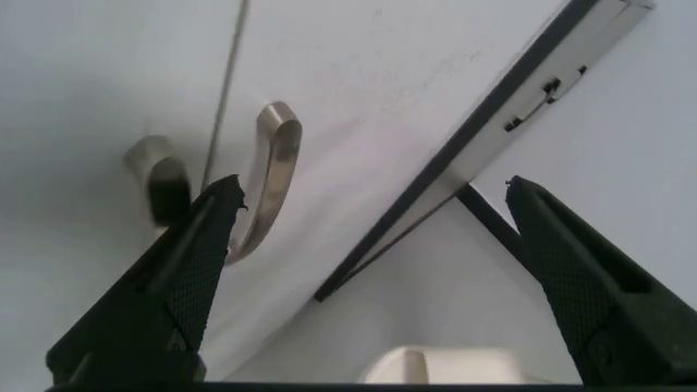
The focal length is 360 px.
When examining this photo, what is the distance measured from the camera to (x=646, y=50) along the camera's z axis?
744 millimetres

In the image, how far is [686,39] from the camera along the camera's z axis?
2.315ft

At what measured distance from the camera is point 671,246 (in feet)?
2.771

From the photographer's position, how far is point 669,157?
790mm
